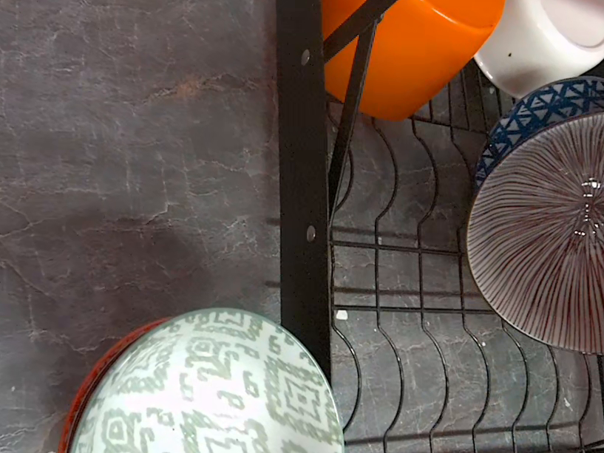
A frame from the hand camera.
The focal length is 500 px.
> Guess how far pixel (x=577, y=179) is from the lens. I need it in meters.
about 0.281 meters
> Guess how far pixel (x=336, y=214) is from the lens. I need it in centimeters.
about 34.8 centimeters
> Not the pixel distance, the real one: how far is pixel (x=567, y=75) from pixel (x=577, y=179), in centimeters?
about 14.0 centimeters
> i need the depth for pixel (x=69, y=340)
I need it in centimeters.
about 24.3 centimeters
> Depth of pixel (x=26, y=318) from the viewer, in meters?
about 0.235 meters
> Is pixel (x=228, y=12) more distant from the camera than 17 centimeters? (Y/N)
Y
